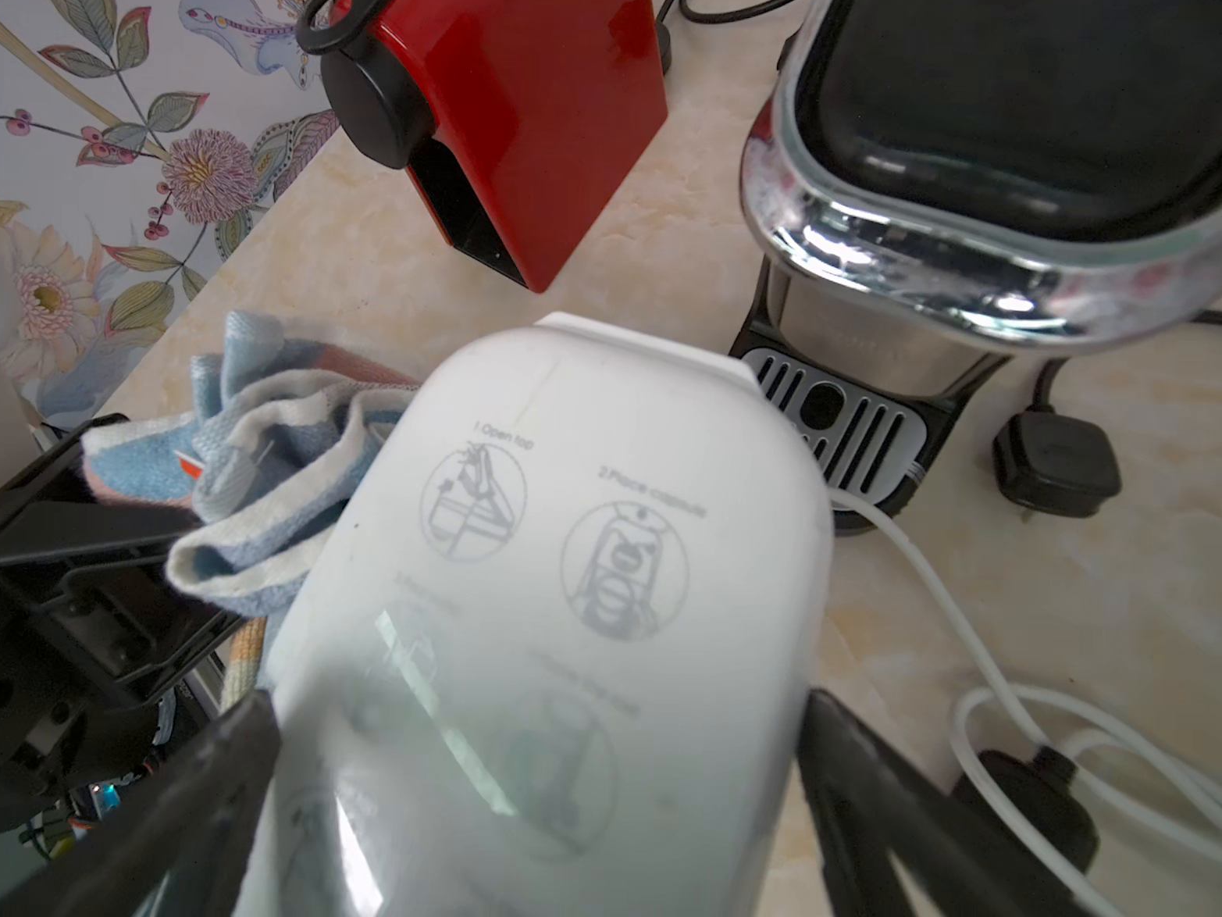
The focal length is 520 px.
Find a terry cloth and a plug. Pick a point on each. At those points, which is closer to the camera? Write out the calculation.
Terry cloth: at (265, 459), depth: about 12.1 cm
Plug: at (1050, 453), depth: about 25.4 cm
Comparison: 12.1 < 25.4
Closer to the camera: terry cloth
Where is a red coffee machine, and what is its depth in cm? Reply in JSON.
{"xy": [493, 85], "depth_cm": 28.6}
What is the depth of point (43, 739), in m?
0.145
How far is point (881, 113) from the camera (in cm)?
11.9
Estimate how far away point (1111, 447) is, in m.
0.250
